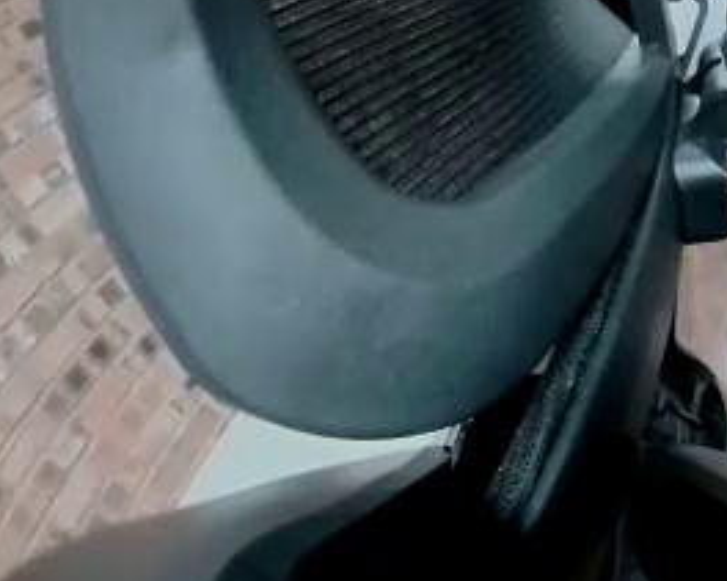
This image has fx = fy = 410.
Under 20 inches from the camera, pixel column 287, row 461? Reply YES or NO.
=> NO
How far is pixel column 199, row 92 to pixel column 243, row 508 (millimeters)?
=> 76 millimeters
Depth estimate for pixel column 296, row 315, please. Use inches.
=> 2.9 inches
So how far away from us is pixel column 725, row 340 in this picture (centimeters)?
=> 87.4 centimeters
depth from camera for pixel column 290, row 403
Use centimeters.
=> 7.9 centimeters
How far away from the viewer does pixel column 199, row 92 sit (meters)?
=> 0.067 meters
